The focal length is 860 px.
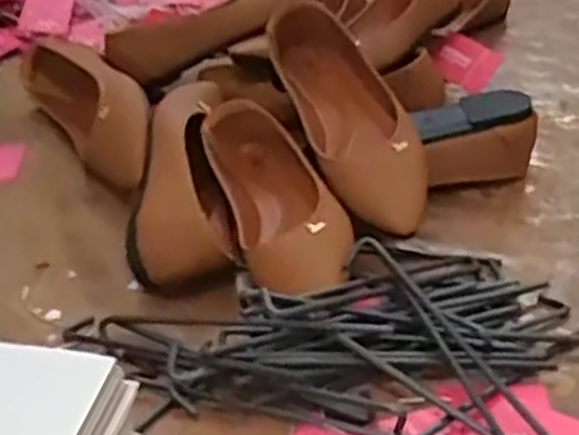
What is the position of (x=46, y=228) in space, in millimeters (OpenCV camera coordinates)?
(-203, 10, 749)

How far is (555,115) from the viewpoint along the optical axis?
86.6 cm

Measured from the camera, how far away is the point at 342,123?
2.448 feet

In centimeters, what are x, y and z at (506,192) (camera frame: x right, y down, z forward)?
(19.6, -2.3, 76.9)

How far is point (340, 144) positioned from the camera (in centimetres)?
72.8

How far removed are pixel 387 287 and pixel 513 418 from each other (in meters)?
0.133

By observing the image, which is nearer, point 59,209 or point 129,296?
point 129,296

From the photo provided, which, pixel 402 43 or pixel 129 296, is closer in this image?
pixel 129 296

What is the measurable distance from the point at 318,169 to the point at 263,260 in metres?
0.105

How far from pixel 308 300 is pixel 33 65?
452 millimetres

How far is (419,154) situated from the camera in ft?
2.333

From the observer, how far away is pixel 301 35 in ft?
2.556

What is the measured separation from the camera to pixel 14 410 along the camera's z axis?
0.452 metres

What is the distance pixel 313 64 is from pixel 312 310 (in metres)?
0.290

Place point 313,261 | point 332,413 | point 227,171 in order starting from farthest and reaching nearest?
point 227,171
point 313,261
point 332,413

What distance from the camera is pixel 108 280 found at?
0.702m

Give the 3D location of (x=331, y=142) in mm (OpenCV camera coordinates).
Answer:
(36, -63, 735)

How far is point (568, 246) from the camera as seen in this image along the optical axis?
2.311 feet

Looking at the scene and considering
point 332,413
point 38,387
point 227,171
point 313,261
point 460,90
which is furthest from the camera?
point 460,90

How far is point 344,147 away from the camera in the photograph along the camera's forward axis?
0.725 meters

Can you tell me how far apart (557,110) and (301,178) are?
0.299 metres

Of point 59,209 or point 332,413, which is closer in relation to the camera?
point 332,413

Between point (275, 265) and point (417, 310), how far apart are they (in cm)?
11.8
